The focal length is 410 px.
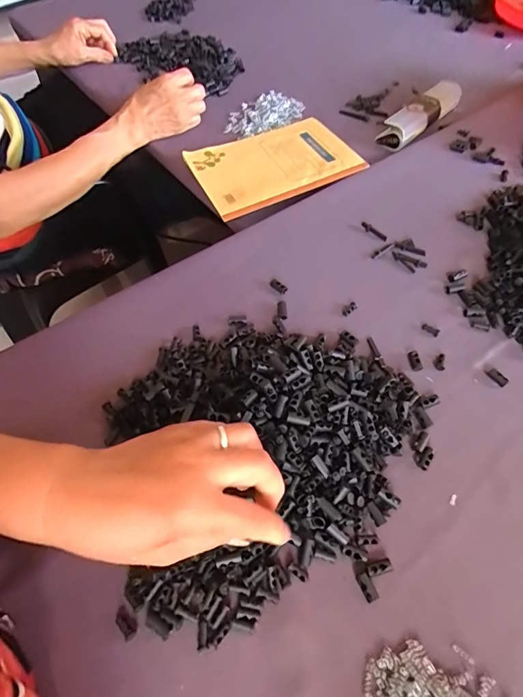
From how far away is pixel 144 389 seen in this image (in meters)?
0.348

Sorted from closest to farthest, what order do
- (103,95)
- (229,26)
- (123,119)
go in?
(123,119), (103,95), (229,26)

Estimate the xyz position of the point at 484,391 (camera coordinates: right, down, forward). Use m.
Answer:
(0.201, 0.039, 0.369)

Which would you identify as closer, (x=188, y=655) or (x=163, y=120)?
(x=188, y=655)

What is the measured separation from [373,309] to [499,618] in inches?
10.49

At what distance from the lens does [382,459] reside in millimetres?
335

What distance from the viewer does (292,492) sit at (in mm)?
303

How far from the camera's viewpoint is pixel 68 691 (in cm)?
25.6

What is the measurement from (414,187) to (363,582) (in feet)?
1.489

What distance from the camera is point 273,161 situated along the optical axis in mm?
562

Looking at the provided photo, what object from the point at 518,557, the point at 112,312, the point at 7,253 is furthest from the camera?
the point at 7,253

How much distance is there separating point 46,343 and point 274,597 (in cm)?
30.6

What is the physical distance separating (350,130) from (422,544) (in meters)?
0.587

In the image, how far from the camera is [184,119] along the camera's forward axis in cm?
61.2

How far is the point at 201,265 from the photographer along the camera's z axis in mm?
450

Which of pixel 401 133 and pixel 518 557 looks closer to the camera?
pixel 518 557

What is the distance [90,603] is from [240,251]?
0.347 m

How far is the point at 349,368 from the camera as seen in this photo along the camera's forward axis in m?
0.357

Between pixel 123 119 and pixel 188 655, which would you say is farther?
pixel 123 119

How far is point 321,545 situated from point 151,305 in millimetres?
278

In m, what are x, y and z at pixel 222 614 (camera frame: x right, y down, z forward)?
(-0.027, 0.181, 0.278)

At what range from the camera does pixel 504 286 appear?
42.4cm

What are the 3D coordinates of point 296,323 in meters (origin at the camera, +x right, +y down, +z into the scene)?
(0.035, -0.025, 0.409)
